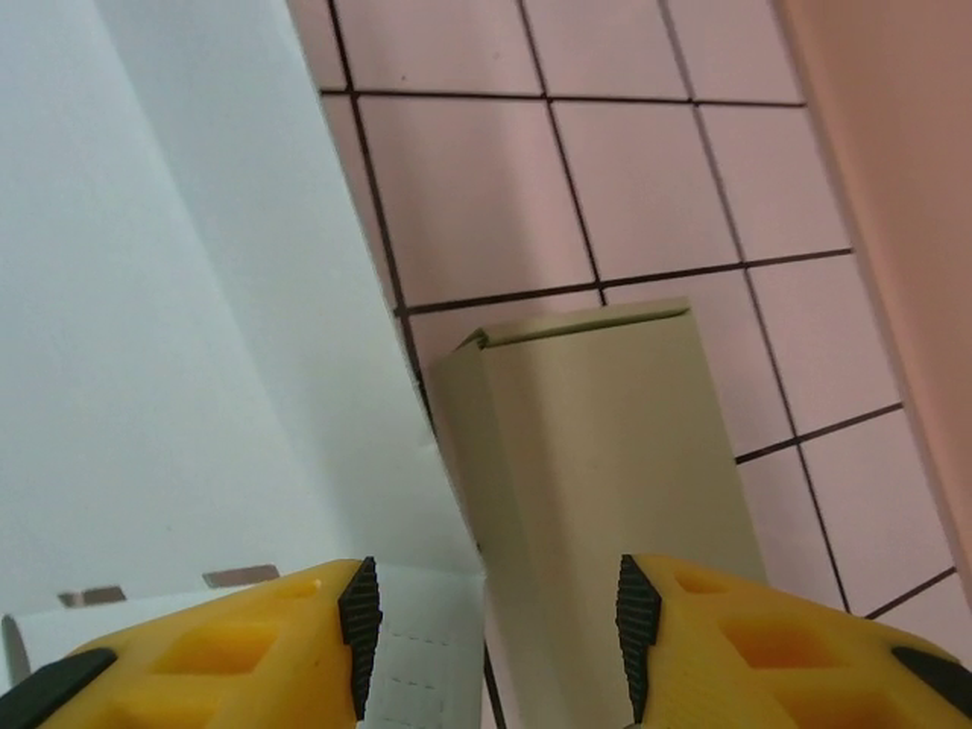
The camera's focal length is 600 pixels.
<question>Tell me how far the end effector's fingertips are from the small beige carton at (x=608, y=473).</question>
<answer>13.6 cm</answer>
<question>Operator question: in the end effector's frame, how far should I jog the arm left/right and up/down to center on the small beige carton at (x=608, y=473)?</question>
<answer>4.3 cm to the right, 6.1 cm down</answer>
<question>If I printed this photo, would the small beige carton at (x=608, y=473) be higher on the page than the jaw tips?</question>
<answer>yes</answer>
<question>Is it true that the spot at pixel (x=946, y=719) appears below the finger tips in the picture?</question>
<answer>yes</answer>
